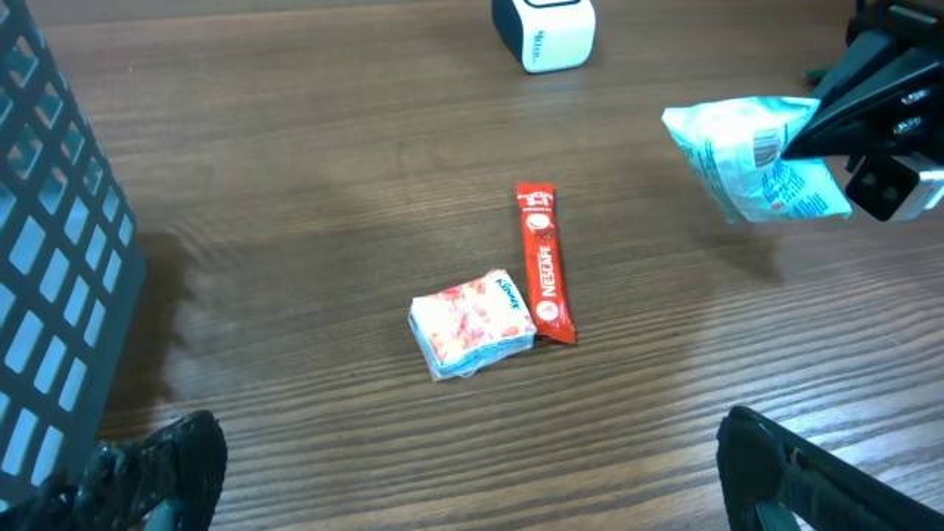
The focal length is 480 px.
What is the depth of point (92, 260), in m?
0.262
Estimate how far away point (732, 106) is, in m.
0.293
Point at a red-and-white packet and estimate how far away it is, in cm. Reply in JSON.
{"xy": [536, 192], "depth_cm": 40.7}
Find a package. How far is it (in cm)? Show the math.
Position in the image: (732, 133)
Endpoints: (751, 97), (760, 222)
Size in pixels = √((760 - 751)² + (222 - 97)²) = 125 px
Real size ≈ 8.2 cm
Distance from the camera = focal length · real size / size in pixels = 480 · 8.2 / 125 = 31.5 cm
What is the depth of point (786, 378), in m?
0.327
